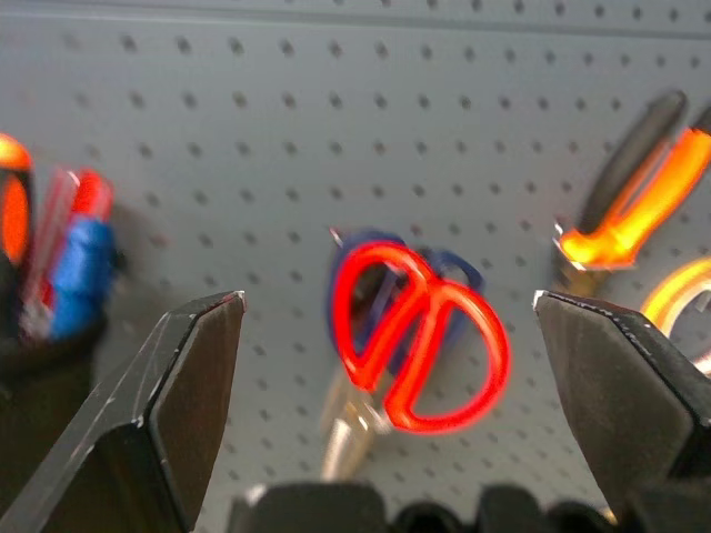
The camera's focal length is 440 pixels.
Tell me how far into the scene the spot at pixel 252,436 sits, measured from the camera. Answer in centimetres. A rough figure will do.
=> It's 29 cm away.
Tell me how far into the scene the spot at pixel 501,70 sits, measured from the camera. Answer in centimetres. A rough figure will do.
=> It's 23 cm away.
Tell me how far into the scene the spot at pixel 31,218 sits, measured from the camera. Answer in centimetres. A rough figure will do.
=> It's 18 cm away.
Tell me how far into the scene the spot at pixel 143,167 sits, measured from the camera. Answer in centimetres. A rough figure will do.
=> It's 22 cm away.
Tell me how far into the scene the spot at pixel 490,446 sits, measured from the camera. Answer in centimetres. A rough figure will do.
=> It's 34 cm away.
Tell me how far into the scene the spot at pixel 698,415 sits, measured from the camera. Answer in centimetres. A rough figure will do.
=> It's 6 cm away.
